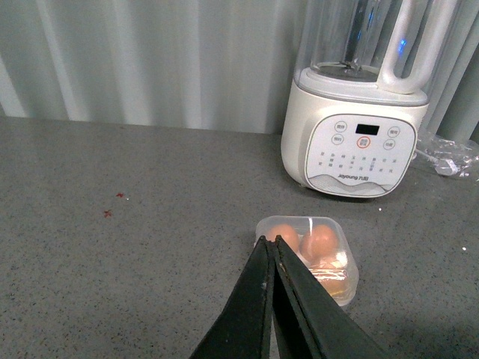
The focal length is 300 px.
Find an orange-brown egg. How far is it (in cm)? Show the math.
Pixel: (319, 242)
Edge pixels: (300, 248), (336, 236)
Size in pixels = √((336 − 300)² + (248 − 236)²) = 38 px
Real size ≈ 4.0 cm
Depth = focal length × real size ÷ size in pixels = 300 × 4.0 ÷ 38 = 31.6 cm
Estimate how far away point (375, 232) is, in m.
0.429
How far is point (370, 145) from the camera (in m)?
0.420
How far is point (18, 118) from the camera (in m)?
0.719
